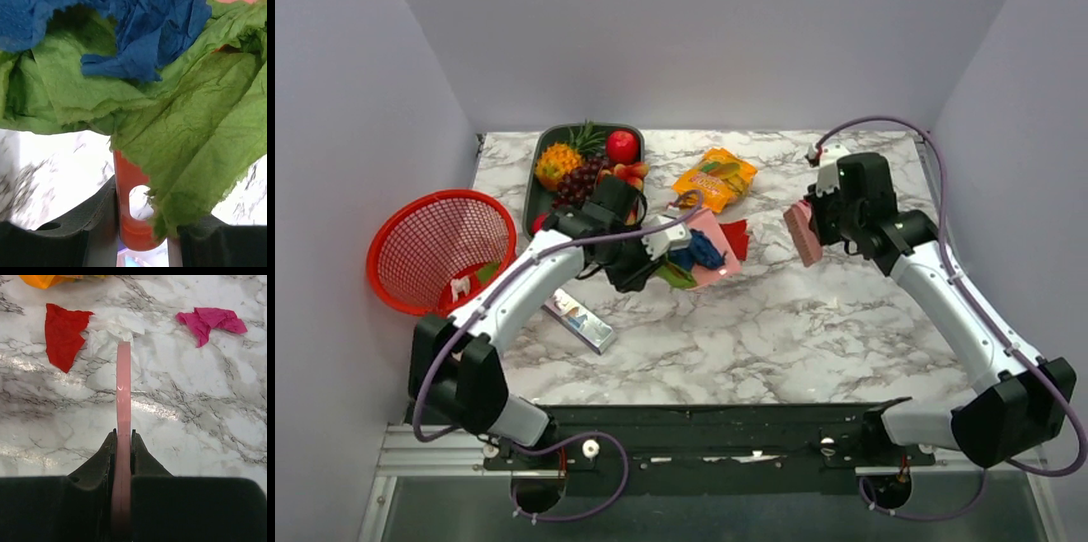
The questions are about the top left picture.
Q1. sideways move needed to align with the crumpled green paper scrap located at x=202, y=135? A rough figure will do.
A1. About 1 in right, I think.

